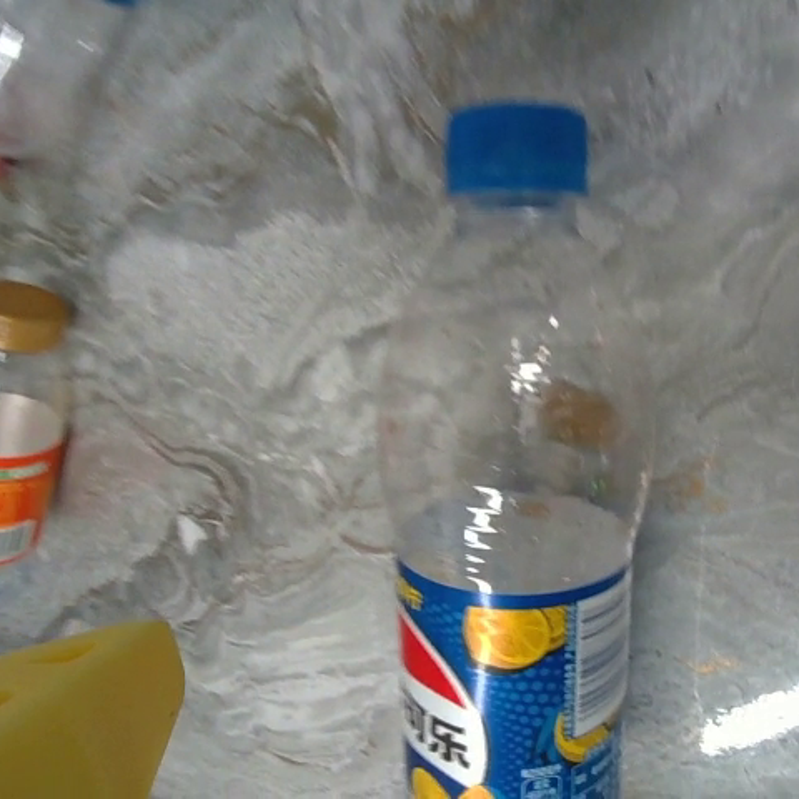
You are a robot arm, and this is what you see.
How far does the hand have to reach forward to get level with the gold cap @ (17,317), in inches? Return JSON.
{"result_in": 8.3}
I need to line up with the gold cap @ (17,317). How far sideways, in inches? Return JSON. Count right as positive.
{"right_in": -8.5}
